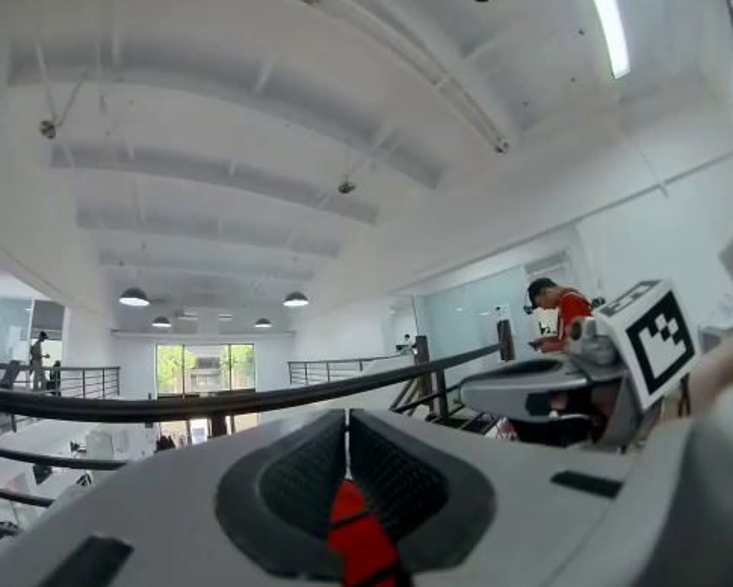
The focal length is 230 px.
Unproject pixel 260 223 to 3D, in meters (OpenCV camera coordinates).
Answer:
(-2.045, -1.387, 4.051)

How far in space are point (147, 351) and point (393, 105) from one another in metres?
8.14

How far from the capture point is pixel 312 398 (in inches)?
35.86

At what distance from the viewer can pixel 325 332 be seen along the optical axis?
6114 millimetres

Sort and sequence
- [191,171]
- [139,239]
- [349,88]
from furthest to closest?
[139,239], [191,171], [349,88]

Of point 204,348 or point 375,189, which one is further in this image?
point 204,348

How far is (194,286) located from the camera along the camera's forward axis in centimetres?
515.8

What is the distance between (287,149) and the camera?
8.548 feet

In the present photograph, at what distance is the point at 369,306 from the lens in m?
4.87

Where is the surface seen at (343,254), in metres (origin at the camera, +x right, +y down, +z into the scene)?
(-0.520, -0.900, 5.228)

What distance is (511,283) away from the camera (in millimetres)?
4346

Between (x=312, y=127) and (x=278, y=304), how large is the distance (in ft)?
18.95

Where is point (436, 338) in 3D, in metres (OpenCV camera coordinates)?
(1.771, 1.127, 5.664)

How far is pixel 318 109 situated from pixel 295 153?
758mm

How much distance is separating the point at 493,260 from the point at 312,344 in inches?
201.80

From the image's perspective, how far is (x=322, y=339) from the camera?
6.23 metres

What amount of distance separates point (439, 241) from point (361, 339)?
2.73 meters

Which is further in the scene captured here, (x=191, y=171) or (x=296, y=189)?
(x=296, y=189)

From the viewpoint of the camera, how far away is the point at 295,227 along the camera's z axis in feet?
14.41

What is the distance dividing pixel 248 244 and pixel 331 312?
2.66 metres

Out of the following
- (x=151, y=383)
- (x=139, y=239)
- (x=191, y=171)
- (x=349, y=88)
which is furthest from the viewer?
(x=151, y=383)

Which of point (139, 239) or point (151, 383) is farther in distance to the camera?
point (151, 383)

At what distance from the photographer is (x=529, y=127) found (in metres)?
2.29
